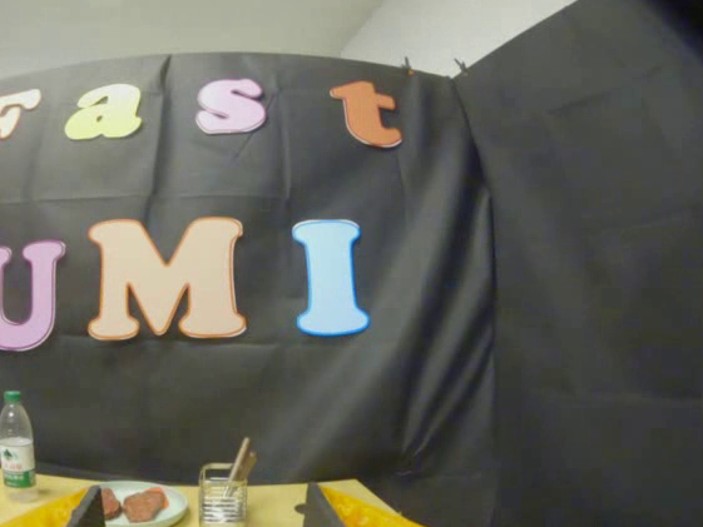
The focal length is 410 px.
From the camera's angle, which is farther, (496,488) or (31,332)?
(496,488)

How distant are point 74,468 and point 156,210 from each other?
2.622ft

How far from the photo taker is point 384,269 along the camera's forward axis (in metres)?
1.06

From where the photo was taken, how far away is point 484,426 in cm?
93.3

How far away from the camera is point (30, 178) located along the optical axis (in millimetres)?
889

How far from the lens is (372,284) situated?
1.04m

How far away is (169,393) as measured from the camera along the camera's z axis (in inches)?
33.11

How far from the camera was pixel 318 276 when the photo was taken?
3.316 ft

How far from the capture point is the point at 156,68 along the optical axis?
1112 millimetres

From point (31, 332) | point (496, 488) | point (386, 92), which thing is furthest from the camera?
point (386, 92)

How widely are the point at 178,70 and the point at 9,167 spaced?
0.64 meters

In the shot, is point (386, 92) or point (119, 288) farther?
point (386, 92)

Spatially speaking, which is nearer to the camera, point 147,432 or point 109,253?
point 147,432

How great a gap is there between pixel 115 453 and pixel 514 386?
101.5cm

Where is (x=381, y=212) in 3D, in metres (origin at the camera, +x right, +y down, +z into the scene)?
(0.086, -0.159, 1.115)

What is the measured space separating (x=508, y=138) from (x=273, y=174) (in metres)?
0.72

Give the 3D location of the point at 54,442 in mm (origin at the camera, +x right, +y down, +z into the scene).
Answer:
(-706, 496, 717)

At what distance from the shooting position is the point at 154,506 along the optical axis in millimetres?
503

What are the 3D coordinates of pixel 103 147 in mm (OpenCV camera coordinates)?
(-657, -415, 975)

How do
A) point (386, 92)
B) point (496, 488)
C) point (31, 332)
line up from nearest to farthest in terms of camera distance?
1. point (31, 332)
2. point (496, 488)
3. point (386, 92)

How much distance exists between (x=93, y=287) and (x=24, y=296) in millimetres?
206

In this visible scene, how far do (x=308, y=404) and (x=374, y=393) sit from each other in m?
0.15

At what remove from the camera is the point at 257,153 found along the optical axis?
1087 millimetres
